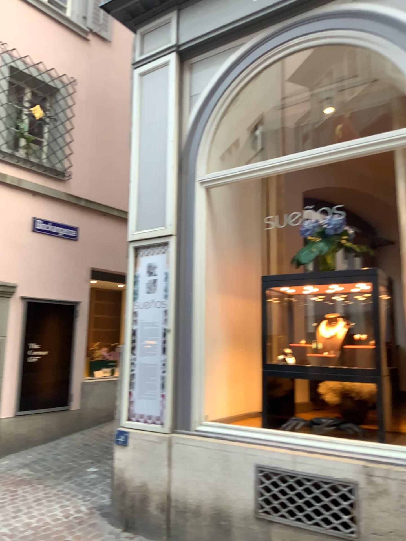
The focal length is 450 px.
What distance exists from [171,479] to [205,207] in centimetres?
221

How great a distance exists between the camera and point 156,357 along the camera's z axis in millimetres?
3732

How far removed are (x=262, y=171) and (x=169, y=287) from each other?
121cm

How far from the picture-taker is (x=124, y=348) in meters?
3.89

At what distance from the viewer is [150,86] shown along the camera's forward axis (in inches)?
165

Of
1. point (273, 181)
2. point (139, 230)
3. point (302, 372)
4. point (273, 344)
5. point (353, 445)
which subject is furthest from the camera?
point (273, 181)

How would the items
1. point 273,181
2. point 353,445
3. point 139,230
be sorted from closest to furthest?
point 353,445, point 139,230, point 273,181

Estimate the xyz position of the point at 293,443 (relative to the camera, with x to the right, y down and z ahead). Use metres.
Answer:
(0.61, 1.20, 2.99)

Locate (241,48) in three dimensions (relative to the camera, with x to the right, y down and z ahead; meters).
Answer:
(0.33, -1.83, 3.80)

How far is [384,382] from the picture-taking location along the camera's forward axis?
302cm

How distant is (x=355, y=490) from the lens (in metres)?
2.69

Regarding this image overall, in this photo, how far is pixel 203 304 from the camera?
374 centimetres

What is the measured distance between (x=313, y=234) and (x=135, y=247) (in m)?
1.51

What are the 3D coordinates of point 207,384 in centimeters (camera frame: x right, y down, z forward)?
(4, 99, 369)

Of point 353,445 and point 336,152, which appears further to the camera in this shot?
point 336,152

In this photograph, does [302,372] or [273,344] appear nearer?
[302,372]

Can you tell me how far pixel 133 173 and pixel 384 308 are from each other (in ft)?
7.93

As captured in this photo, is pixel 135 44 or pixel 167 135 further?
pixel 135 44

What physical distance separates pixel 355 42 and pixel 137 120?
78.2 inches

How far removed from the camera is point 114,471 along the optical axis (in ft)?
12.3

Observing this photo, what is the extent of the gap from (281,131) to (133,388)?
112 inches

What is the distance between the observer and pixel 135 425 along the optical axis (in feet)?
12.2

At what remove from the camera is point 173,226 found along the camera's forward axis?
3824 millimetres
